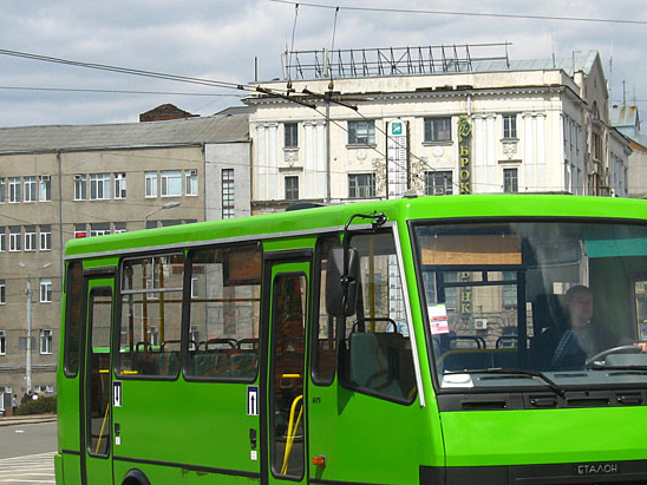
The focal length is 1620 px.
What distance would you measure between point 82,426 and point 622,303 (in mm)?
5944

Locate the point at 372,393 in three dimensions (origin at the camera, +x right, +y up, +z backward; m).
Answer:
(0.30, -0.91, -9.79)

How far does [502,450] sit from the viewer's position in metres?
9.16

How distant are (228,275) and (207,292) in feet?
1.14

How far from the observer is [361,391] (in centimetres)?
991

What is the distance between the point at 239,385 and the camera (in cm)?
1148

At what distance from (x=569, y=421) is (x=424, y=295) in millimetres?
1129

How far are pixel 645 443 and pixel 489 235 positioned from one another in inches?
62.0

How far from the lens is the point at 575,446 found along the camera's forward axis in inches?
366

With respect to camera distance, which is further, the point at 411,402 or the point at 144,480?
the point at 144,480

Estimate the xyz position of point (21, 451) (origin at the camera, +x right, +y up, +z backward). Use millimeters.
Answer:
(-6938, -4811, -37457)

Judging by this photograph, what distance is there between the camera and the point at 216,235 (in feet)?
39.7

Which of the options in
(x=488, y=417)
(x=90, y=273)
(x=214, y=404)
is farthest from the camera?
(x=90, y=273)

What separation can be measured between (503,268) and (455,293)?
41 cm

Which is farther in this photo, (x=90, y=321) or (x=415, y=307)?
(x=90, y=321)

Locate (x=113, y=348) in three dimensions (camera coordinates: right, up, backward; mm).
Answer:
(-1762, -895, -13683)

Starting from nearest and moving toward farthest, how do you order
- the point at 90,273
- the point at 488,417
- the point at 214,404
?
the point at 488,417
the point at 214,404
the point at 90,273

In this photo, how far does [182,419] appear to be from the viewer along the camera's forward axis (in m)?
12.3

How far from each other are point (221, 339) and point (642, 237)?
3.24m

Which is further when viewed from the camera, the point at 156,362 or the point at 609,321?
the point at 156,362

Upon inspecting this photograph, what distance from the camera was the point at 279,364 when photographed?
11.0 m

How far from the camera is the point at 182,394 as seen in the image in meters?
12.3

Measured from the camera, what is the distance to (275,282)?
11.2 metres
